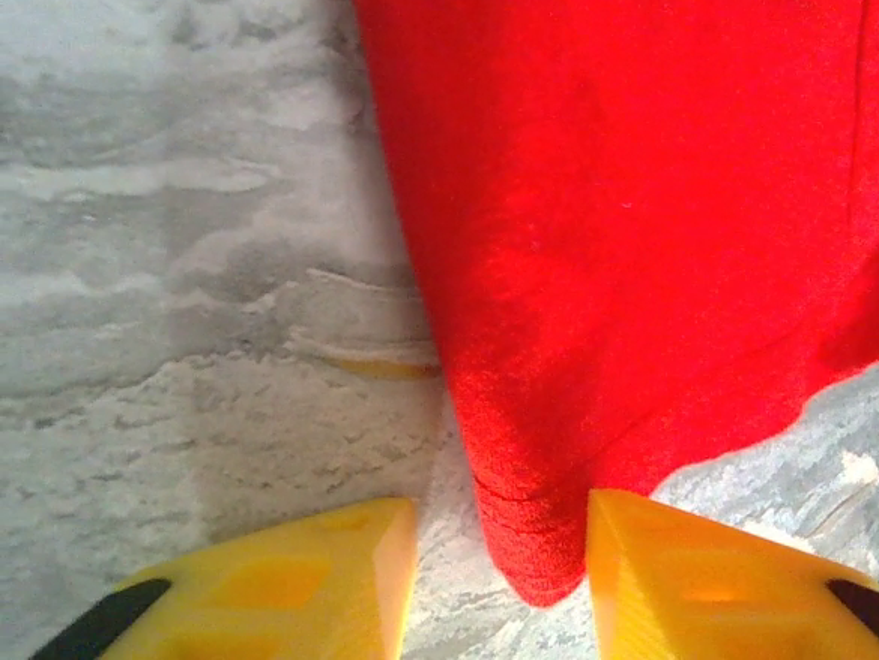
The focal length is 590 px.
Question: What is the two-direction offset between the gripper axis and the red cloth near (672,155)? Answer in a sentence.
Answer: It's 0.027 m right and 0.052 m up.

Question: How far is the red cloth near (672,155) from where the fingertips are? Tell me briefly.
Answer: 0.064 m away.

